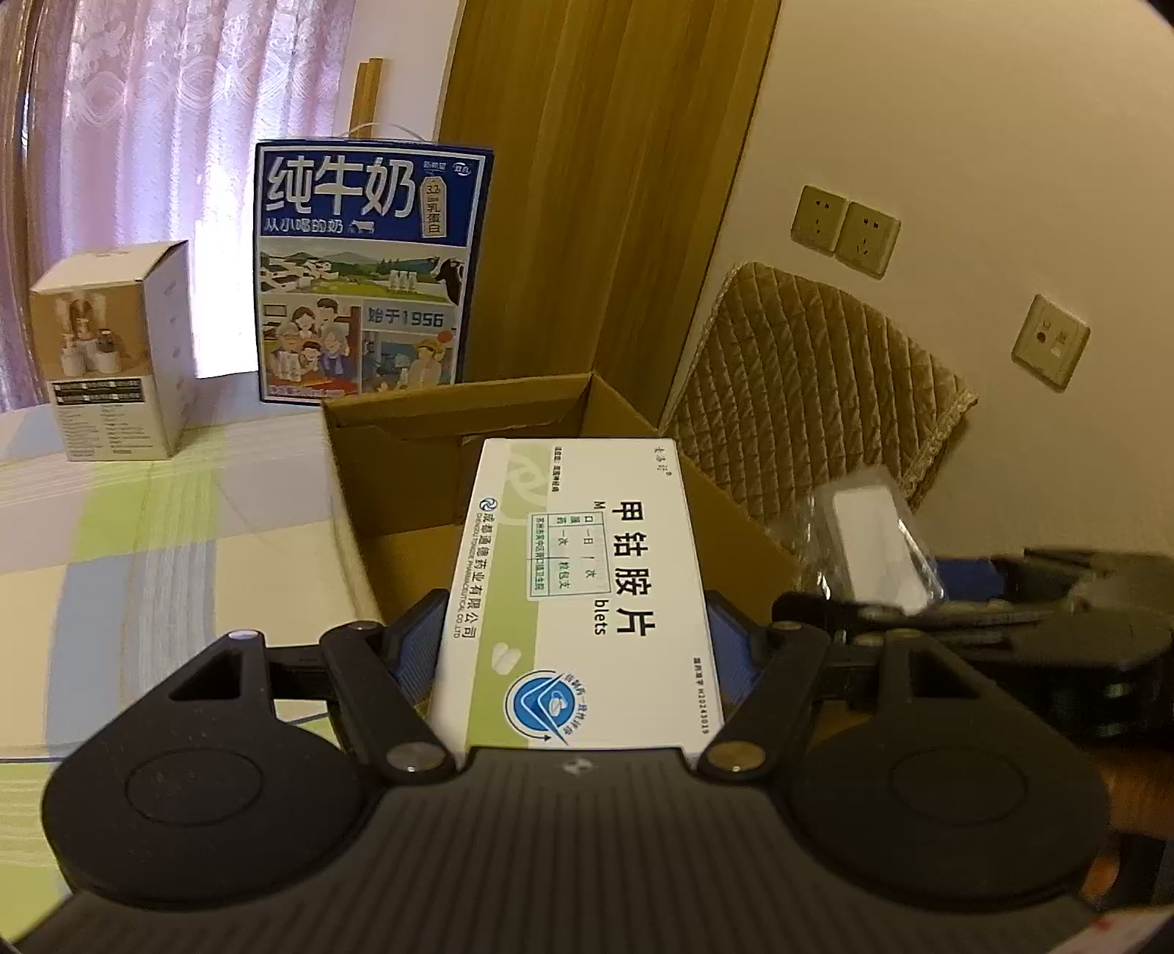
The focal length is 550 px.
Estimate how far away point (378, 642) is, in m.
0.101
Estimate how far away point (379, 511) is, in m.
0.372
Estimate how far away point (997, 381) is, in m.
0.494
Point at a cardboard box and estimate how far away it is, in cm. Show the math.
Location: (577, 630)
Edges: (451, 592), (704, 597)
Size in pixels = √((704 − 451)² + (597 − 592)²) = 253 px
True size ≈ 6.4 cm
Distance from the camera = focal length × true size / size in pixels = 550 × 6.4 / 253 = 13.9 cm
